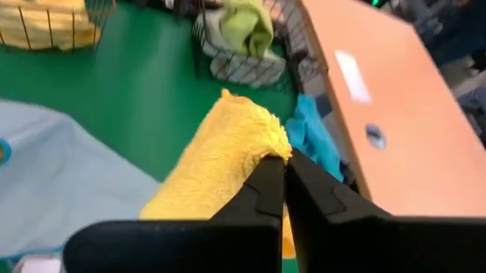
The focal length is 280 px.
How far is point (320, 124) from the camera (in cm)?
62.8
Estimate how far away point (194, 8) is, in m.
0.649
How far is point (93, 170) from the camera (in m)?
0.386
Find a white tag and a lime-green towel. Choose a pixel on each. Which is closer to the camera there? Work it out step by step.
White tag: pixel (360, 96), depth: about 80.5 cm
Lime-green towel: pixel (245, 26), depth: about 49.7 cm
Depths: 49.7 < 80.5
Closer: lime-green towel
